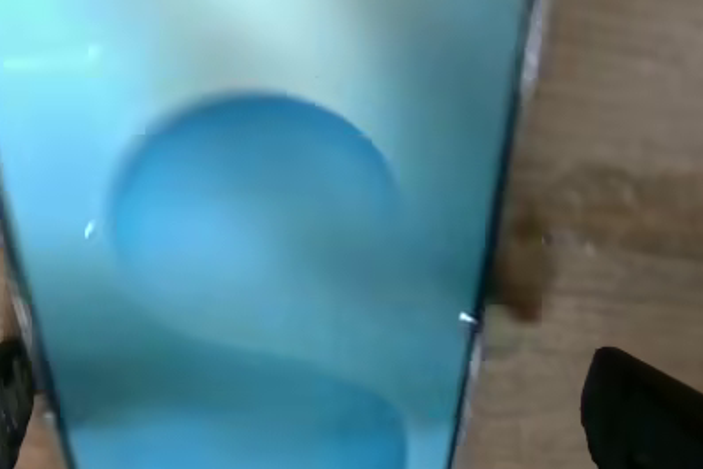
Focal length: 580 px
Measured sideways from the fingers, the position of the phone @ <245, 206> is 0.4 in left.
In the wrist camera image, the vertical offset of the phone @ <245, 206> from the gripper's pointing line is 1.2 in up.
